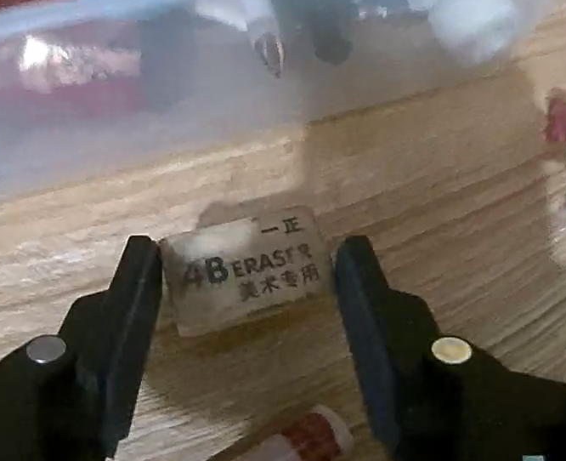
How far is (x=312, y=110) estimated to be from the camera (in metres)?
0.182

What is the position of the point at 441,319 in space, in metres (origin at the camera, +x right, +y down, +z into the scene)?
(0.051, 0.030, 0.164)

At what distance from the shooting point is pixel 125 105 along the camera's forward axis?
0.444ft

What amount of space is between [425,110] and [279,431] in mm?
138

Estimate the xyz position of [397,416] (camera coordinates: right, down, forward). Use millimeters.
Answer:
(18, 29, 77)

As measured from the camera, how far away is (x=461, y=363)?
0.080 metres

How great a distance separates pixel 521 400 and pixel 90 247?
0.125 metres

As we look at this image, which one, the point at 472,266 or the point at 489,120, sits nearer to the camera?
the point at 472,266

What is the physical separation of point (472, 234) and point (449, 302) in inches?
1.14

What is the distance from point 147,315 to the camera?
105mm

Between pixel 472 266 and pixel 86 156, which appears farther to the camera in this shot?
pixel 472 266

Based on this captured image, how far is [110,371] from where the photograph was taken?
0.080 meters

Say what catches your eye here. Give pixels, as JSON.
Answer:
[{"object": "clear plastic bin", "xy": [116, 115]}]

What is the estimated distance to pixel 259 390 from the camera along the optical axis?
0.473 ft

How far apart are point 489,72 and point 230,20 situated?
148 millimetres

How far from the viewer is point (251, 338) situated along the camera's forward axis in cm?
15.1

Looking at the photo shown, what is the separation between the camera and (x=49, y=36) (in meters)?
0.098
